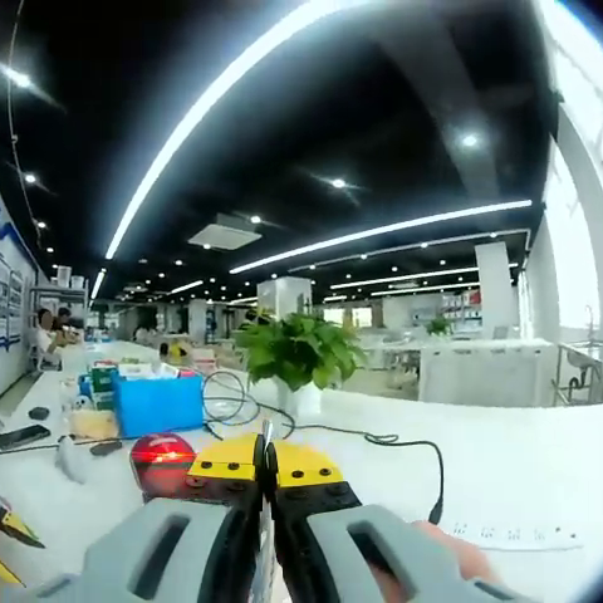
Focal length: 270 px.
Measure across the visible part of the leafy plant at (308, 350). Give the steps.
True size ≈ 32.1 cm
Opposite edges: (248, 367), (356, 338)
Size in the image = √((356 − 248)² + (367 − 338)²) = 112 px
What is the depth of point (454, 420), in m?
0.569
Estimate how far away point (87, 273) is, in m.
5.626
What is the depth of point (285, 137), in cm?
225.6
